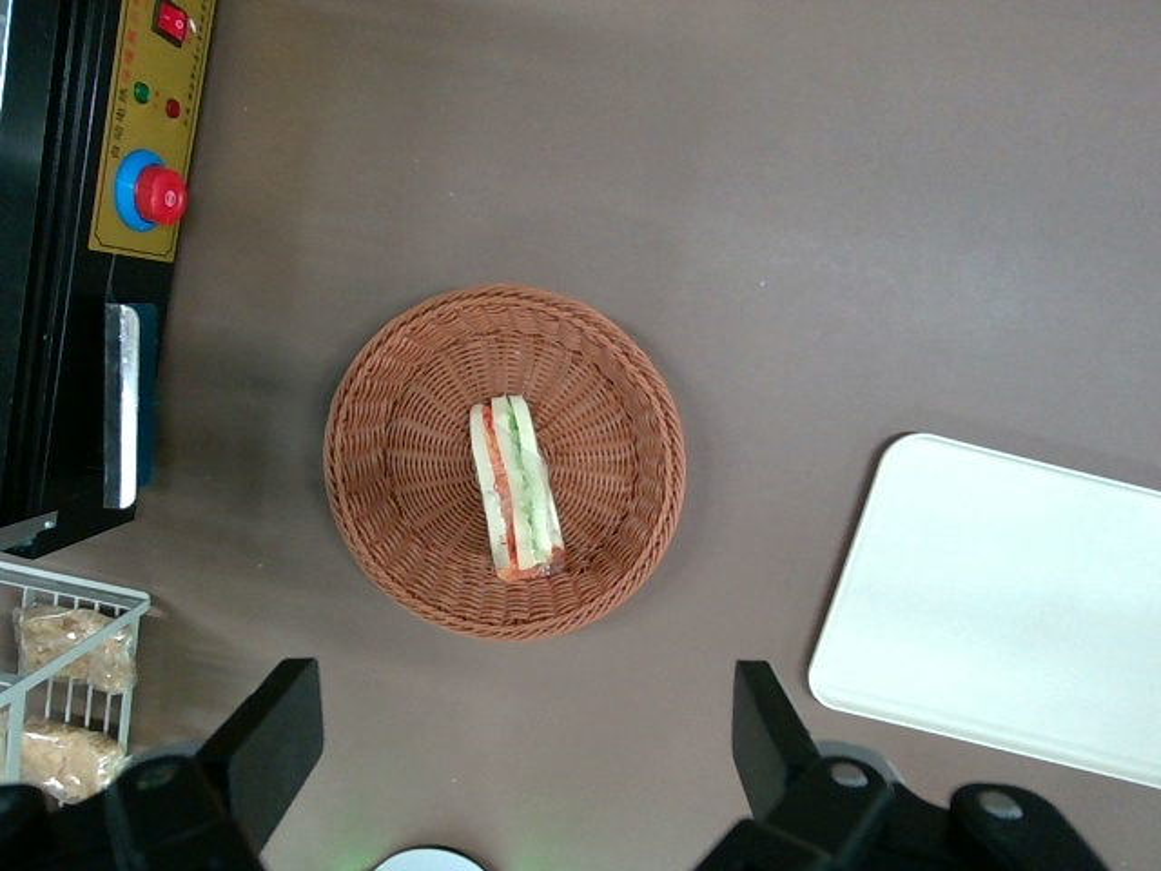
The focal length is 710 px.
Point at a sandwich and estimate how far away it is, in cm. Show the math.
Pixel: (526, 539)
Endpoints: (499, 396), (533, 578)
Size in the image = √((533 − 499)² + (578 − 396)²) = 185 px
Actual size ≈ 14.6 cm
Distance = focal length × actual size / size in the image = 710 × 14.6 / 185 = 56.0 cm
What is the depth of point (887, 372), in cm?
59.2
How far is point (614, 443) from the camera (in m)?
0.600
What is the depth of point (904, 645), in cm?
63.4
